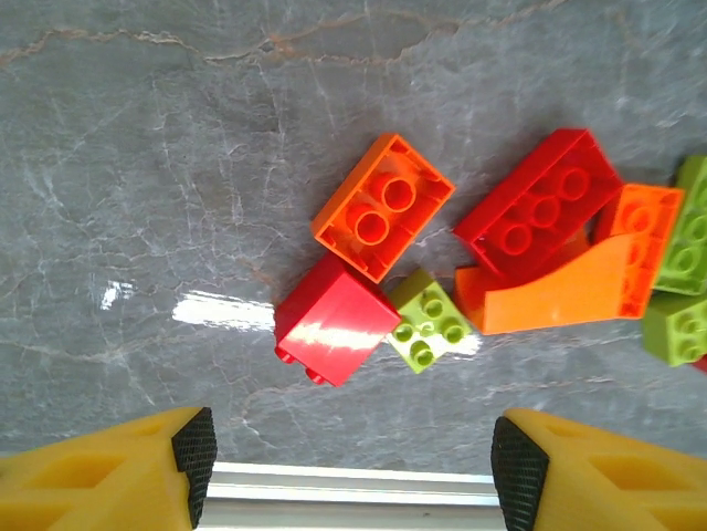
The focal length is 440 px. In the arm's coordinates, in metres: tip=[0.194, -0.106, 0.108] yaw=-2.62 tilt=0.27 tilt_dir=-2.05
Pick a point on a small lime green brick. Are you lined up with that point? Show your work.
Small lime green brick: pixel (433, 325)
Where the gripper would land: (310, 305)
Gap right in the picture ≈ 0.054 m
Gap up in the picture ≈ -0.019 m
Picture right, in the arm's axes = (cos(yaw), sin(yaw)) = (cos(-2.62), sin(-2.62)) = (-0.867, -0.498)
Picture up, in the arm's axes = (-sin(yaw), cos(yaw)) = (0.498, -0.867)
Move = gap right * picture right + gap up * picture up = 0.054 * (-0.867, -0.498) + (-0.019) * (0.498, -0.867) = (-0.056, -0.010) m
New position = tip + move = (0.194, -0.106) + (-0.056, -0.010) = (0.138, -0.116) m
Distance to move = sqrt((-0.056)^2 + (-0.010)^2) = 0.057 m
Lined up (within 0.02 m)? 0.057 >= 0.02, so no
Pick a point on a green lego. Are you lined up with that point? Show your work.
Green lego: pixel (676, 318)
Where the gripper would land: (310, 305)
Gap right in the picture ≈ 0.180 m
Gap up in the picture ≈ -0.030 m
Picture right, in the arm's axes = (cos(yaw), sin(yaw)) = (cos(-2.62), sin(-2.62)) = (-0.867, -0.498)
Picture up, in the arm's axes = (-sin(yaw), cos(yaw)) = (0.498, -0.867)
Move = gap right * picture right + gap up * picture up = 0.180 * (-0.867, -0.498) + (-0.030) * (0.498, -0.867) = (-0.171, -0.064) m
New position = tip + move = (0.194, -0.106) + (-0.171, -0.064) = (0.023, -0.170) m
Distance to move = sqrt((-0.171)^2 + (-0.064)^2) = 0.183 m
Lined up (within 0.02 m)? 0.183 >= 0.02, so no
